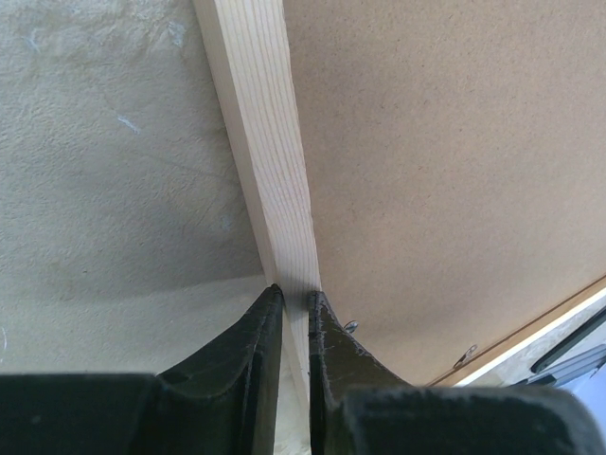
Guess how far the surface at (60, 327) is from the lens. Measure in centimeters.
13.0
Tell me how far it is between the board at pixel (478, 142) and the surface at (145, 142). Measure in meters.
0.119
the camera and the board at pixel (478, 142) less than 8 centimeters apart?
No
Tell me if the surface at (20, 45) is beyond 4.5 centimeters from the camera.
Yes
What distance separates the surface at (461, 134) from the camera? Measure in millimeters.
148
